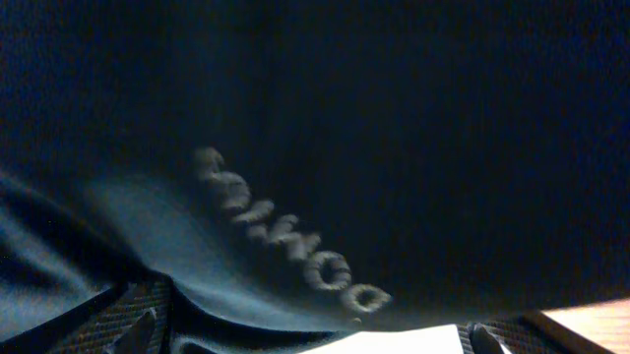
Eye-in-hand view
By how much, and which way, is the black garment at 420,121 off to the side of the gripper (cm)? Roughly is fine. 2 centimeters right
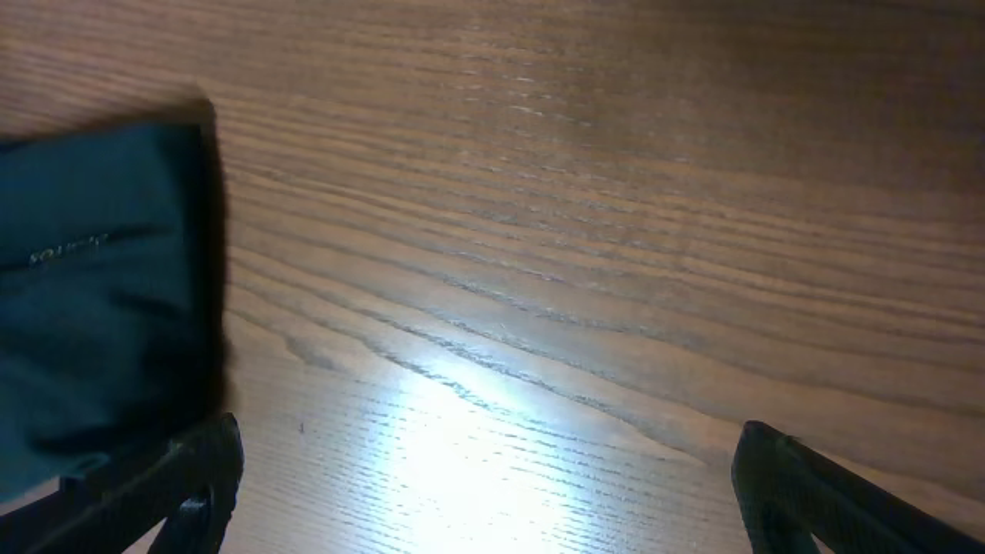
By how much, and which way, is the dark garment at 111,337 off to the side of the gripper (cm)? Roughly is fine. 20 centimeters left
